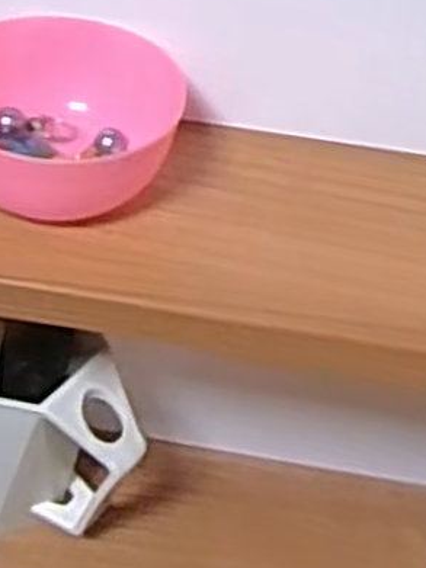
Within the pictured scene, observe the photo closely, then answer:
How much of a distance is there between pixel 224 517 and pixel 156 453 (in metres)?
0.044

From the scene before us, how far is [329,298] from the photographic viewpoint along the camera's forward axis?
370 millimetres

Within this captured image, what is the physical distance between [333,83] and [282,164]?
0.041 m

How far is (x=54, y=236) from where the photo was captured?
368 millimetres

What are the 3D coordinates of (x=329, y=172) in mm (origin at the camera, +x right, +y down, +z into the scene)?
(43, -42, 414)

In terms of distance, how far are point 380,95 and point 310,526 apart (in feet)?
0.728

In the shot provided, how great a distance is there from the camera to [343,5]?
0.415 m

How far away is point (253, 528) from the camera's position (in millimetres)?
541

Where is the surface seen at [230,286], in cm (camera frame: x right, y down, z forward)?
(0.6, 0.1, 36.6)

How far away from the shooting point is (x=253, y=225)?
38.5 cm

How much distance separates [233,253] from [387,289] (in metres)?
0.052

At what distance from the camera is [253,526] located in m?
0.542

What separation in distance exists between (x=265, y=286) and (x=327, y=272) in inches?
0.92

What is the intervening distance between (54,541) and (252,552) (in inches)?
3.60

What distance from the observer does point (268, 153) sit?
1.375 ft

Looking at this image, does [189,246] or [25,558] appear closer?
[189,246]

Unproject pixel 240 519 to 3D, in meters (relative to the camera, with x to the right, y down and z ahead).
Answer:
(0.012, 0.109, 0.542)

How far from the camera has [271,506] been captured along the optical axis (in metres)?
0.551

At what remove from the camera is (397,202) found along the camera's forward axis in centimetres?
40.6
